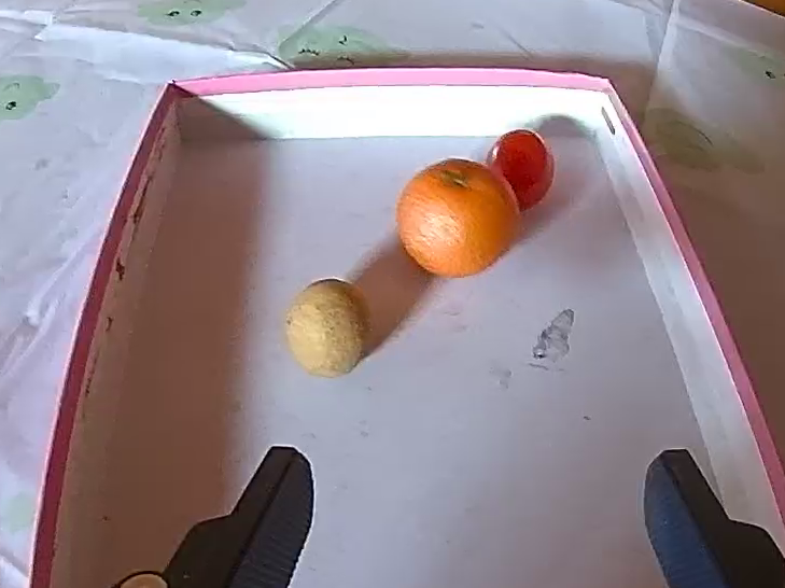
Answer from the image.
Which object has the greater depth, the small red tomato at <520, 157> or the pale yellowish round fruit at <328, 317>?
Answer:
The small red tomato.
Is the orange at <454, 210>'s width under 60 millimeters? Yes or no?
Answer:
Yes.
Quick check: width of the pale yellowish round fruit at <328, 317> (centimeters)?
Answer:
2.4 centimeters.
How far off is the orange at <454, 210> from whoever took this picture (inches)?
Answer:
8.0 inches.
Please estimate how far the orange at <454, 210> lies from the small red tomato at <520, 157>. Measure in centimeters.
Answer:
4.9 centimeters.
